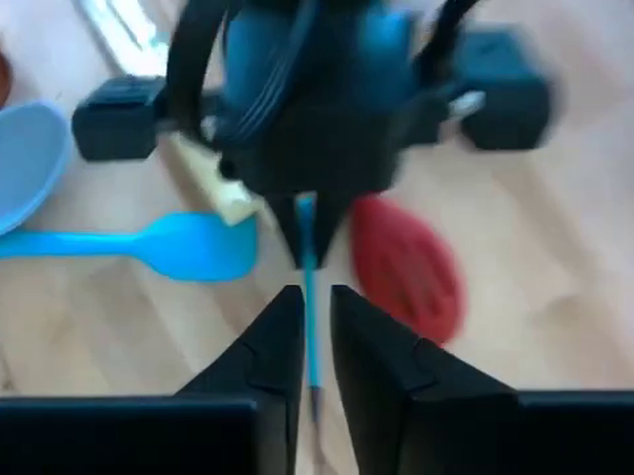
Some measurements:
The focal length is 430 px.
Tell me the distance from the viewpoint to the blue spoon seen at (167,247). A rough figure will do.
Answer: Around 24 centimetres.
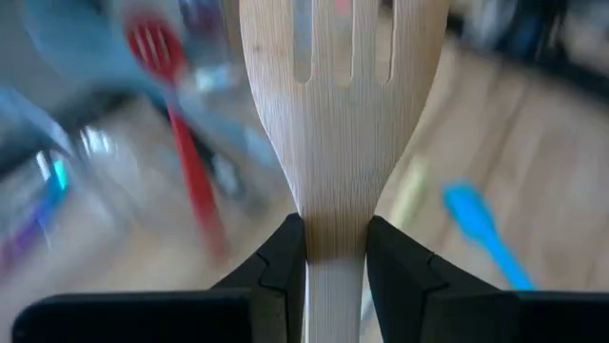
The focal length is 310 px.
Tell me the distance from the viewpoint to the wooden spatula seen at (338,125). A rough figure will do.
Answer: Around 8 centimetres.
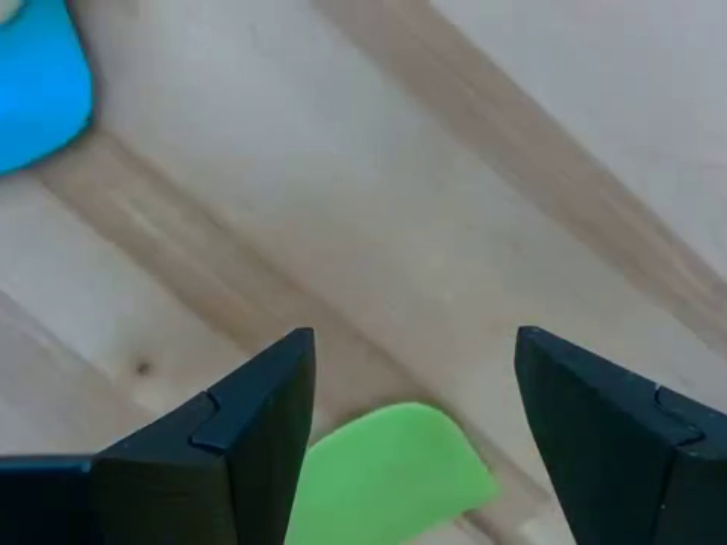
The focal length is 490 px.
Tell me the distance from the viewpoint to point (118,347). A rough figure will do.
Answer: Around 14 centimetres.
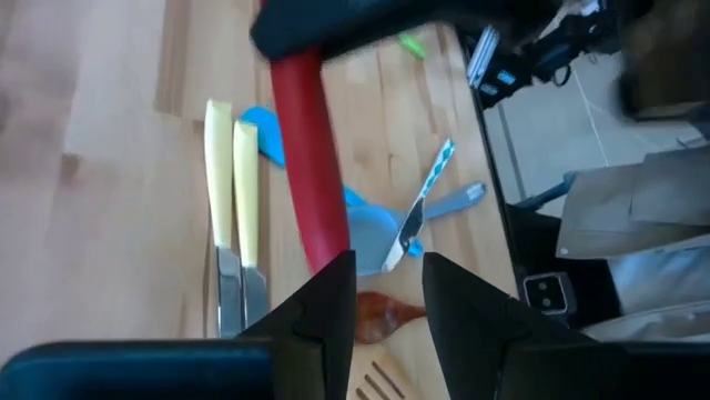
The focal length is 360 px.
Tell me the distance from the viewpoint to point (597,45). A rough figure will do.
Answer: Around 65 centimetres.
